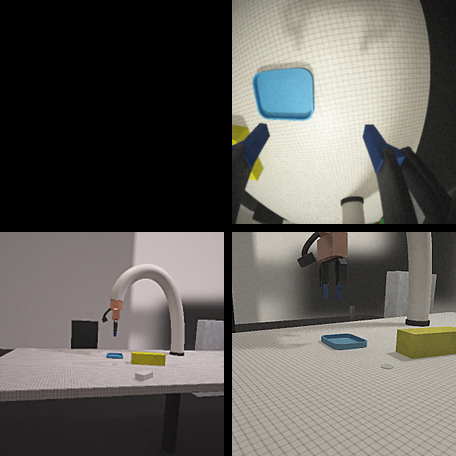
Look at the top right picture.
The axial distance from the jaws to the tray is 10.7 cm.
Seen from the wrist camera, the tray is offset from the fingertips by 6.0 cm left.
